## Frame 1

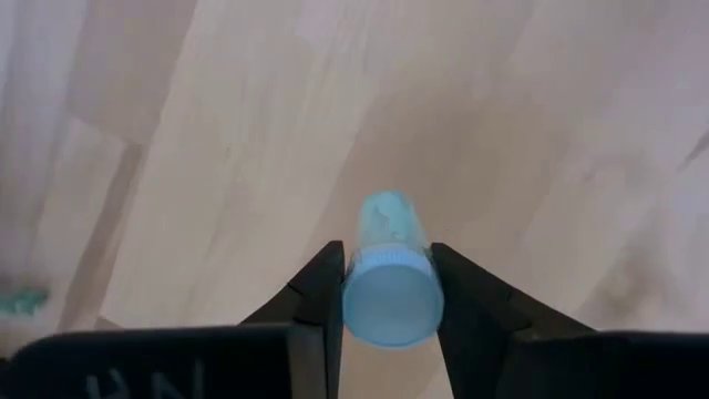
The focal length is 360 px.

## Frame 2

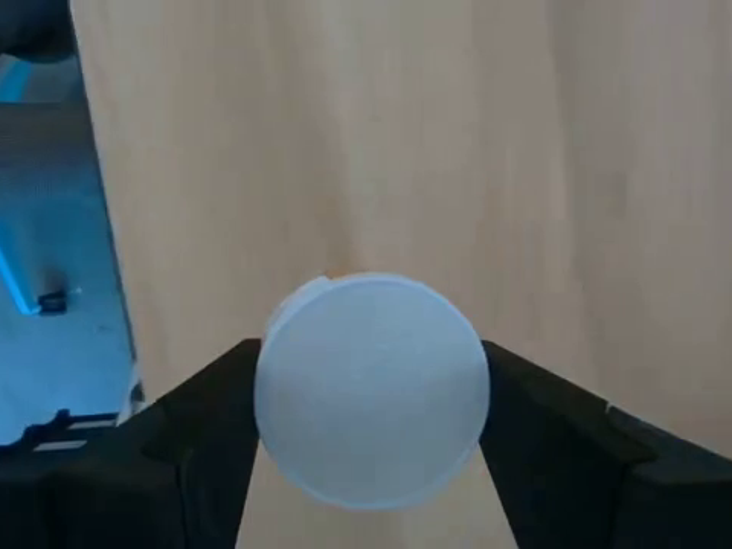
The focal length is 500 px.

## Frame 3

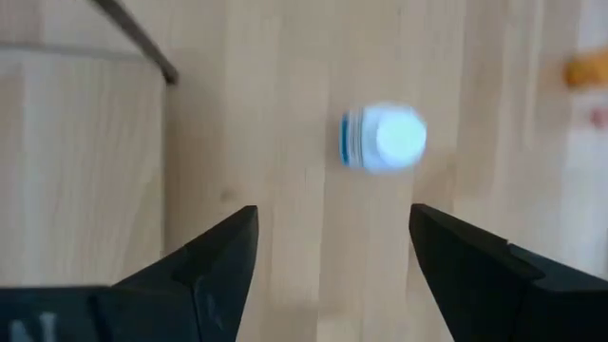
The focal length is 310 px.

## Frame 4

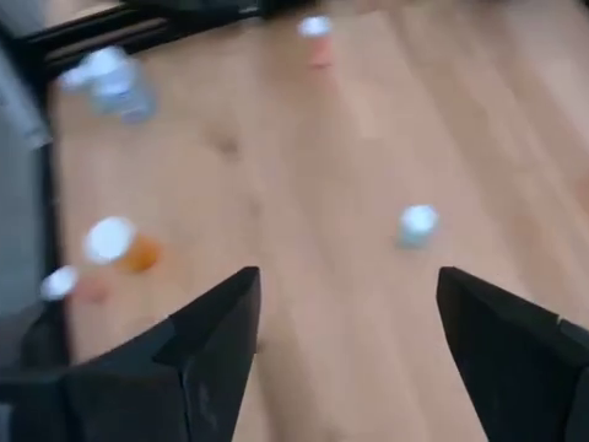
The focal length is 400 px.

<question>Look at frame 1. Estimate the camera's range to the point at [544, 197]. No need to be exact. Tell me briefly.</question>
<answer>The camera is 174 millimeters from the point at [544, 197].</answer>
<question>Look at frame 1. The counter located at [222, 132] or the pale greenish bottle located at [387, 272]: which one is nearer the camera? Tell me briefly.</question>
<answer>That would be the pale greenish bottle.</answer>
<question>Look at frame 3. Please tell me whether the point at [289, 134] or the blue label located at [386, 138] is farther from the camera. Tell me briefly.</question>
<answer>The point at [289, 134] is more distant.</answer>
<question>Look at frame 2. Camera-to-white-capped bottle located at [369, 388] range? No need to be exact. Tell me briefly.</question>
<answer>I'd estimate 90 millimeters.</answer>
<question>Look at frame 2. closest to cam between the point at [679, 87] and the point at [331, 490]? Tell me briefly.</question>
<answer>The point at [331, 490] is the nearer one.</answer>
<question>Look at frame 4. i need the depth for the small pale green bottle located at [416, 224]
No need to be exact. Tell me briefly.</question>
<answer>Maybe 369 millimeters.</answer>
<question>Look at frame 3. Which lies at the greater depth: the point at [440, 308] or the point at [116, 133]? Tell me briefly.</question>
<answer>I'd go with the point at [116, 133].</answer>
